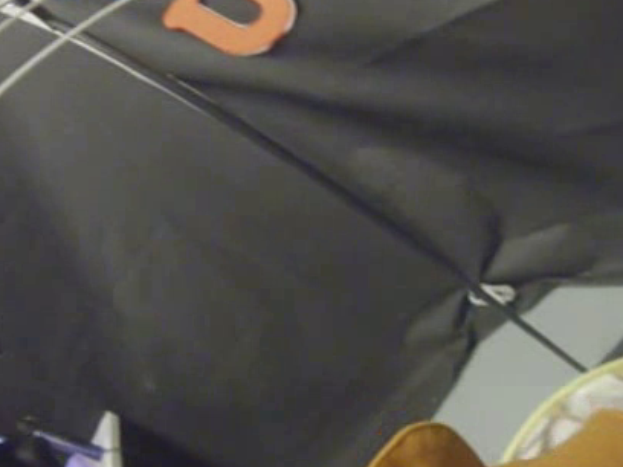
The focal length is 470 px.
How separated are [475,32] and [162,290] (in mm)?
976

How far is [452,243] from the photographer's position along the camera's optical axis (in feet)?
3.520

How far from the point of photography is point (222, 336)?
1241mm

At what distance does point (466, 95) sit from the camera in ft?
2.643

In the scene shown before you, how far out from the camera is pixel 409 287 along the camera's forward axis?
1157mm

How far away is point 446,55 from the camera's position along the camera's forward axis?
29.64 inches

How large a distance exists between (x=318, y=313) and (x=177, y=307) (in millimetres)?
390

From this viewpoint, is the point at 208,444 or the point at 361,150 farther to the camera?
the point at 208,444

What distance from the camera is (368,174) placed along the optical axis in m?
0.967

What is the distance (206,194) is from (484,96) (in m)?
0.610

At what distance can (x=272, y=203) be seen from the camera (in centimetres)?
100.9

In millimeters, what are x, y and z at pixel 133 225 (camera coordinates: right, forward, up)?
(-450, 1078, 58)

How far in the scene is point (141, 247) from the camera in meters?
1.110

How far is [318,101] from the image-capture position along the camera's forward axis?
860 millimetres

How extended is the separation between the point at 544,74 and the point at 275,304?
874 mm

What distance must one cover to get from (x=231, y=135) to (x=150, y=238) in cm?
37.3

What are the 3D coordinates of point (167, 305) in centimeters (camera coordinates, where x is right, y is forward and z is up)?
(-39.9, 119.4, -18.9)

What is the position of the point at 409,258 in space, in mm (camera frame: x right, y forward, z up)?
(238, 1105, -70)

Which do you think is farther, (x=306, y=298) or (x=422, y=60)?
(x=306, y=298)

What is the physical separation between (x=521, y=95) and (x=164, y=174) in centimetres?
74.9

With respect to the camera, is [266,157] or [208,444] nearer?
[266,157]
